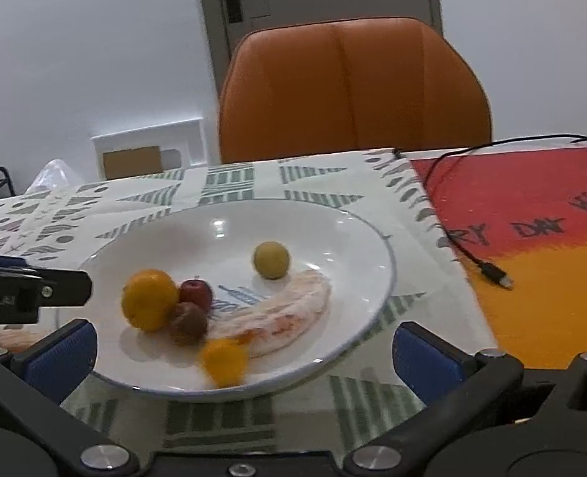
<question>Say which is nearer to the lens: the point at (195, 84) or the small orange fruit @ (223, 360).</question>
<answer>the small orange fruit @ (223, 360)</answer>
<question>Compute the depth of the white round plate @ (360, 237) in camera coordinates. Answer in metres.</question>
<answer>0.302 m</answer>
<question>Quick one: depth of the point at (411, 395) in metres?</question>
<answer>0.221 m</answer>
<question>How far is the point at (584, 151) from where the picture was taken in metres?</question>
<answer>0.501 m</answer>
<question>Which is nearer to the camera, would you say: the point at (393, 156) or the point at (162, 98)?</question>
<answer>the point at (393, 156)</answer>
